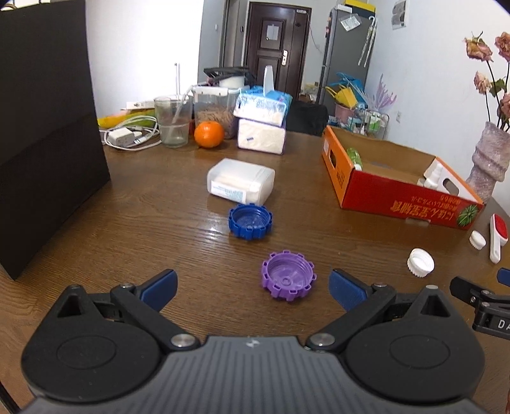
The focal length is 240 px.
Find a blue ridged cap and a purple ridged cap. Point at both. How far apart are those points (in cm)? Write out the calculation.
Blue ridged cap: pixel (251, 220), depth ≈ 30.2 cm
Purple ridged cap: pixel (288, 279), depth ≈ 23.1 cm
Gap across the image ≈ 6.8 cm
Depth gap = 30.2 - 23.1 = 7.1 cm
Total distance = √(gap across the image² + depth gap²) = √(6.8² + 7.1²) = 9.8 cm
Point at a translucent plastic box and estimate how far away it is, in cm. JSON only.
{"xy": [241, 181], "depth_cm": 32.7}
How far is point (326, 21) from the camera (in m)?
3.206
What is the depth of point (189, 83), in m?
2.407
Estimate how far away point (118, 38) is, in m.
2.052
